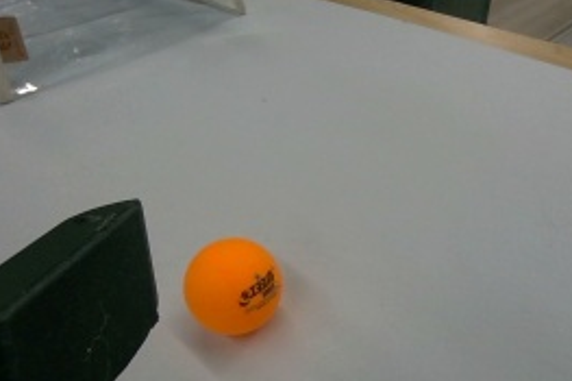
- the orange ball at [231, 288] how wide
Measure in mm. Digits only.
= 40
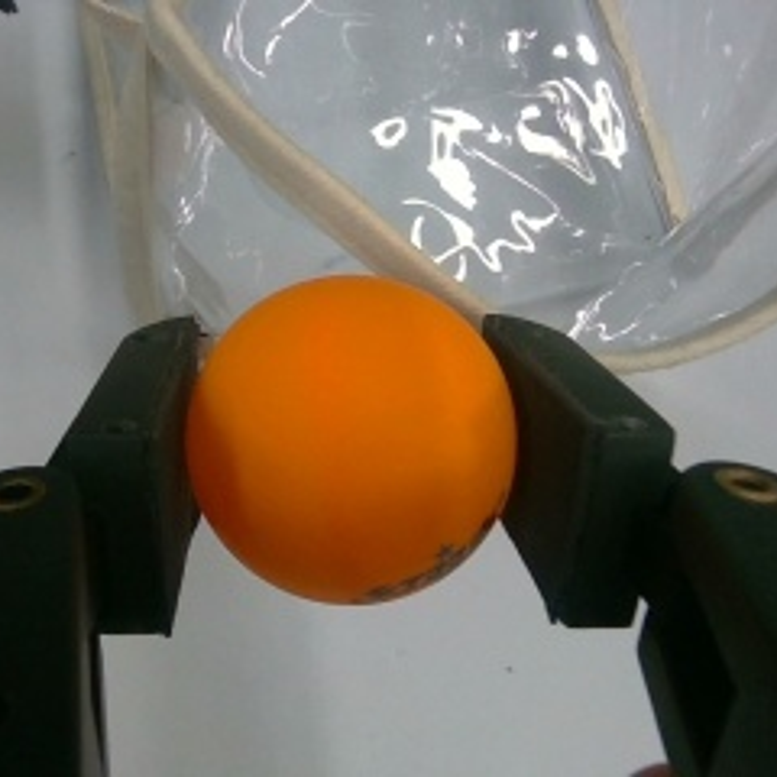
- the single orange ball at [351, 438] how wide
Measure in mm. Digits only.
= 45
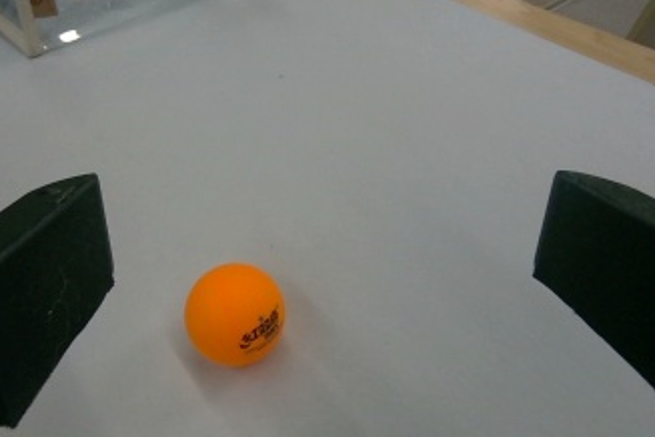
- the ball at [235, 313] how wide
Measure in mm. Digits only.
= 39
